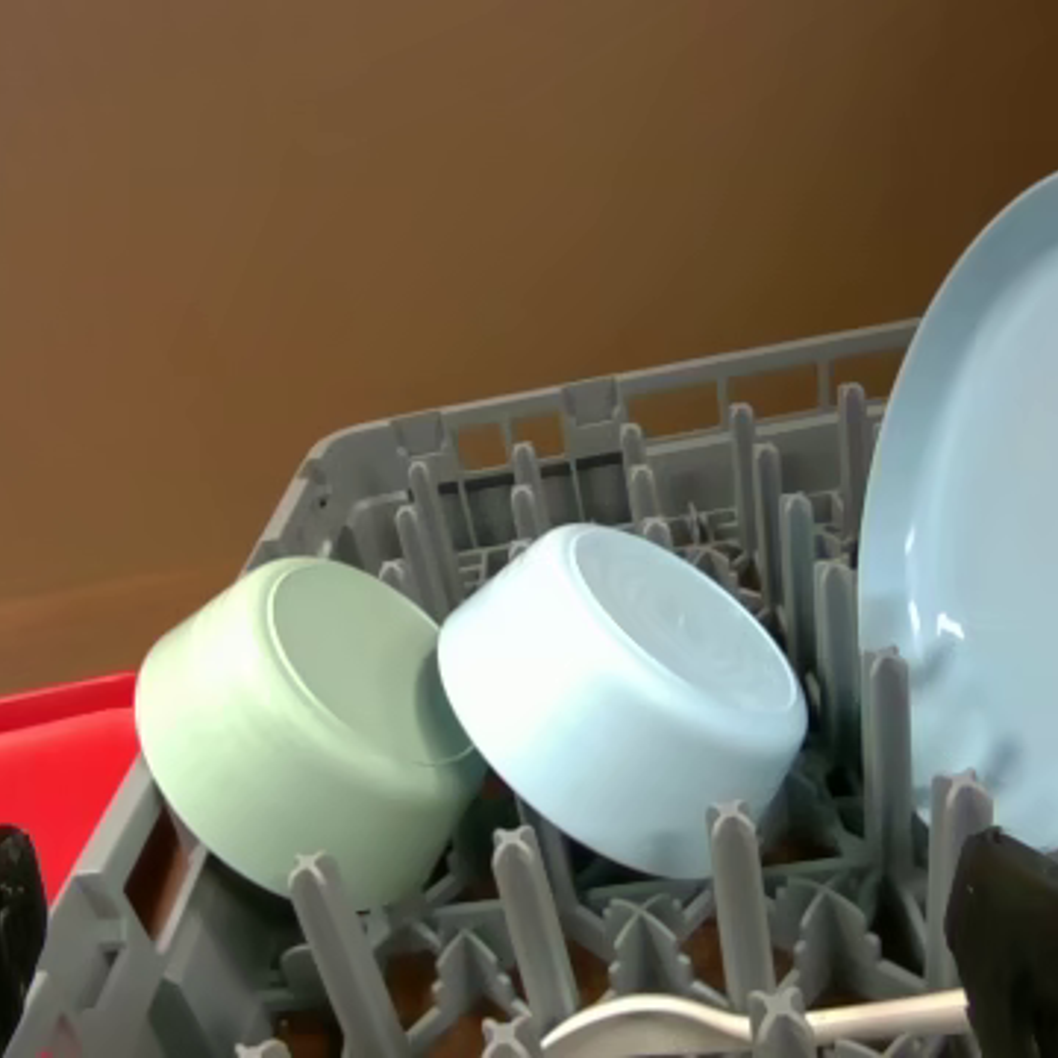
Judging by the image, how wide do you think the mint bowl at (301, 721) is? Give it in cm. 10.7cm.
What is the direct line distance between the blue bowl at (639, 692) and the mint bowl at (301, 721)? Give it in cm. 9.3cm.
The blue bowl at (639, 692) — depth? Give it in cm. 25.5cm.
